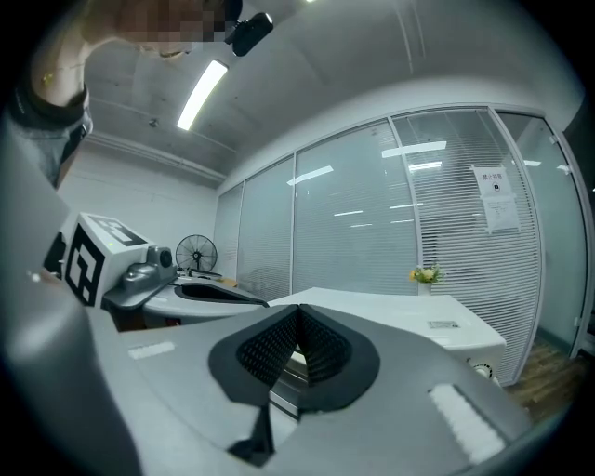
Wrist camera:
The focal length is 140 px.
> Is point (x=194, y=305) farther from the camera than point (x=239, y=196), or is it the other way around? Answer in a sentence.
It's point (x=239, y=196).
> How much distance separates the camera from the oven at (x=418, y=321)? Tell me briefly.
0.5 ft, roughly.
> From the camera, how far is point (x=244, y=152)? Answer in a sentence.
The camera is 8.0 ft from point (x=244, y=152).
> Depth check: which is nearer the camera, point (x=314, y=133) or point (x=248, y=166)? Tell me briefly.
Point (x=314, y=133), it seems.
